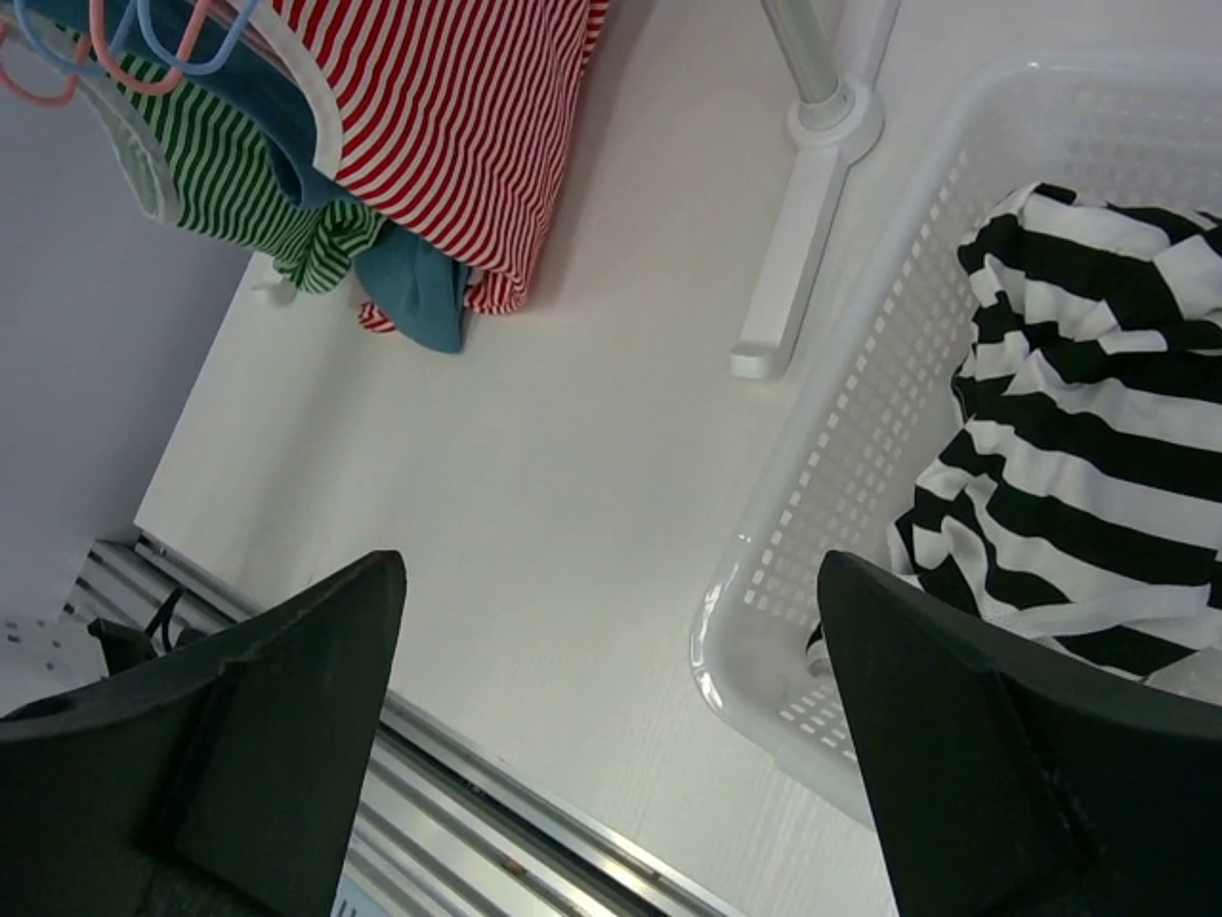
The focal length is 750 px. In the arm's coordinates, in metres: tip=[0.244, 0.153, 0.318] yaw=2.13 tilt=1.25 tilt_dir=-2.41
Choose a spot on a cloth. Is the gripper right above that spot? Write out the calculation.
Cloth: at (1072, 497)
Spot straight below the gripper: (878, 668)
Gap right in the picture ≈ 0.098 m
Gap up in the picture ≈ 0.055 m
Picture right, in the arm's axes = (cos(yaw), sin(yaw)) = (cos(2.13), sin(2.13)) = (-0.531, 0.848)
Picture up, in the arm's axes = (-sin(yaw), cos(yaw)) = (-0.848, -0.531)
Move = gap right * picture right + gap up * picture up = 0.098 * (-0.531, 0.848) + 0.055 * (-0.848, -0.531) = (-0.099, 0.054) m
Target = tip + move = (0.244, 0.153) + (-0.099, 0.054) = (0.145, 0.207) m
Distance to move = sqrt((-0.099)^2 + 0.054^2) = 0.113 m
Lined up (within 0.02 m)? 0.113 >= 0.02, so no
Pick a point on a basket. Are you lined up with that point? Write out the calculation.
Basket: at (1121, 128)
Spot straight below the gripper: (878, 668)
Gap right in the picture ≈ 0.152 m
Gap up in the picture ≈ 0.232 m
Picture right, in the arm's axes = (cos(yaw), sin(yaw)) = (cos(2.13), sin(2.13)) = (-0.531, 0.848)
Picture up, in the arm's axes = (-sin(yaw), cos(yaw)) = (-0.848, -0.531)
Move = gap right * picture right + gap up * picture up = 0.152 * (-0.531, 0.848) + 0.232 * (-0.848, -0.531) = (-0.277, 0.006) m
Target = tip + move = (0.244, 0.153) + (-0.277, 0.006) = (-0.033, 0.159) m
Distance to move = sqrt((-0.277)^2 + 0.006^2) = 0.277 m
Lined up (within 0.02 m)? 0.277 >= 0.02, so no
